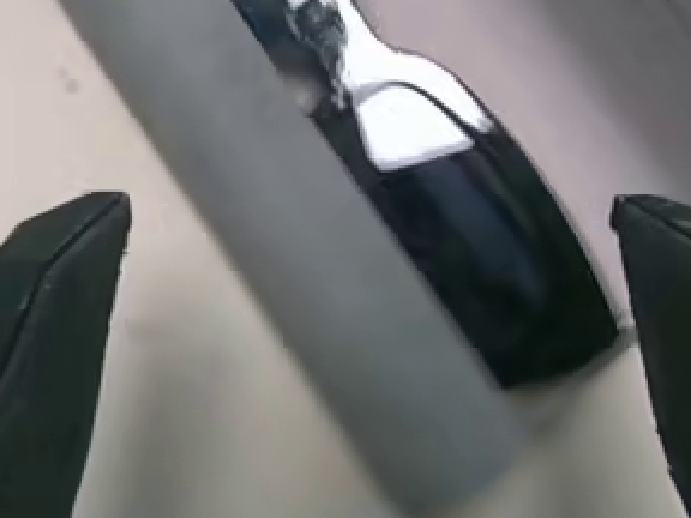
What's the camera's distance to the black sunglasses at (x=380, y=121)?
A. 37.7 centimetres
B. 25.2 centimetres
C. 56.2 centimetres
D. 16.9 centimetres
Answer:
D
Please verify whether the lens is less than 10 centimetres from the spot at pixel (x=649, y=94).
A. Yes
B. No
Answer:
B
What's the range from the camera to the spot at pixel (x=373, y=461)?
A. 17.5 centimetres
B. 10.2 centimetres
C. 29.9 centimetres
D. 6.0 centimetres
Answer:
A
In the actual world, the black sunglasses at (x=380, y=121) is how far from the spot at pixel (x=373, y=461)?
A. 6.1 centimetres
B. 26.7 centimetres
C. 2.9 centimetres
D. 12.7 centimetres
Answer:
A
